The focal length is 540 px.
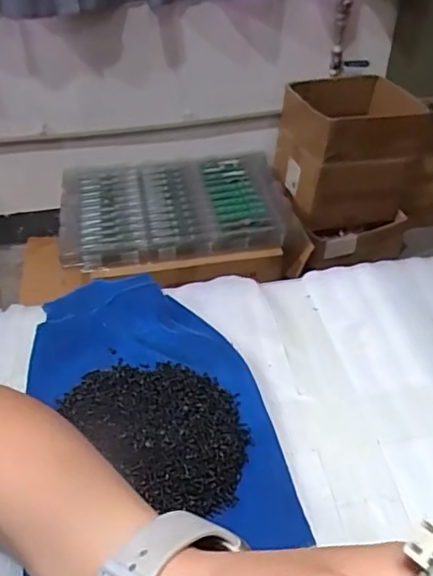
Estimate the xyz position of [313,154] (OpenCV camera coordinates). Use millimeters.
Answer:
(274, -378, 1528)

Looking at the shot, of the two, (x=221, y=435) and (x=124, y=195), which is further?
(x=124, y=195)

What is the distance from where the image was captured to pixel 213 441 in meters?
0.357

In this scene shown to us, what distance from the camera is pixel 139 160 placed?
1.694 meters

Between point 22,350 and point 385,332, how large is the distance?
30.6 centimetres

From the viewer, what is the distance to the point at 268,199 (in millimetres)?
1603

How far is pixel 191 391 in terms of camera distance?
1.288ft

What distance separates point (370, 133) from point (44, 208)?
1.023 m

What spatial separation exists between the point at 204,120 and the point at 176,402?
1.398 meters

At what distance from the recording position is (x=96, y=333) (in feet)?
1.462

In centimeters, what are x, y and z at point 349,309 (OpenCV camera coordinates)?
(11.5, 1.8, 47.6)

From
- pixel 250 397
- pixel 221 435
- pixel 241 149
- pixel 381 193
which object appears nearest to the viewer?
pixel 221 435

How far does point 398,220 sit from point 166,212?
0.719m

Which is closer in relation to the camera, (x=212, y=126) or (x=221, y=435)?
(x=221, y=435)

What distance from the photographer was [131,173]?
1704 mm

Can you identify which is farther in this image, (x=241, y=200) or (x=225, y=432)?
(x=241, y=200)

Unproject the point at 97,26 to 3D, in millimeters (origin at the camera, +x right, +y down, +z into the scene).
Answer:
(-295, -647, 1318)

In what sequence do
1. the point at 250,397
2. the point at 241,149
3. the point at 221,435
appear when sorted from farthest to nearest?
the point at 241,149 → the point at 250,397 → the point at 221,435

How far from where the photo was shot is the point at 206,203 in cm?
164.3

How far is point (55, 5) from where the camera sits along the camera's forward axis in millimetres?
1375

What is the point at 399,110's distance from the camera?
1.649m

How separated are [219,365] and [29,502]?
205mm

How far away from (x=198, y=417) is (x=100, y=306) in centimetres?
13.4
